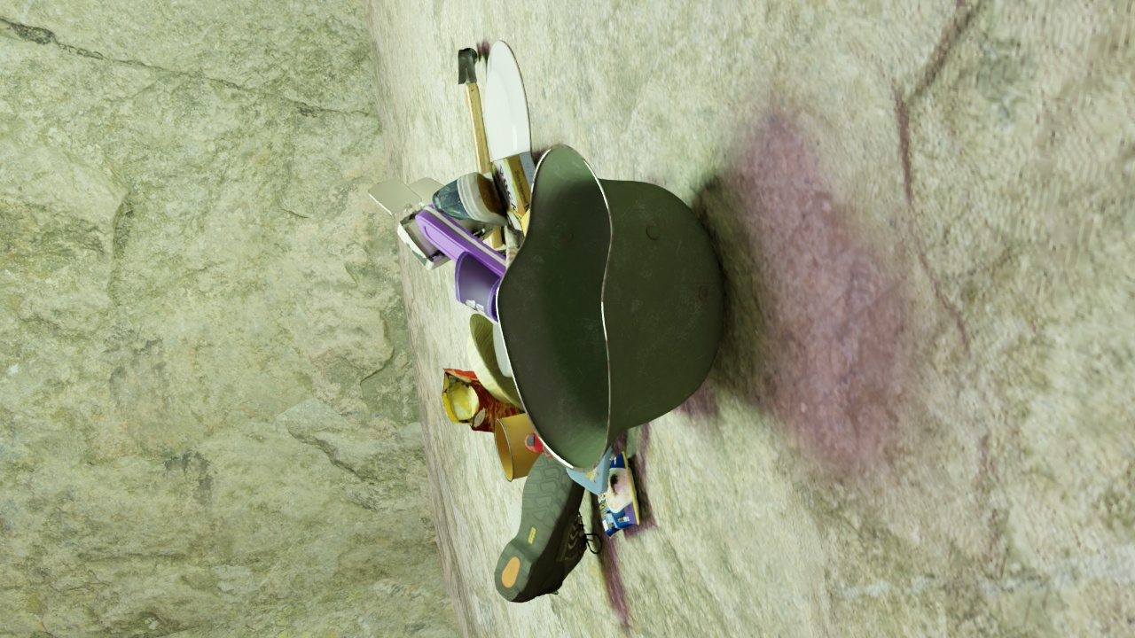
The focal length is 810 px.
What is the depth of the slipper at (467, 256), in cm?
122.2
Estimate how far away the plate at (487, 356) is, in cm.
134.3
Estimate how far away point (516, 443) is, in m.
1.24
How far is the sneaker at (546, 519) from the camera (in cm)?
117.7
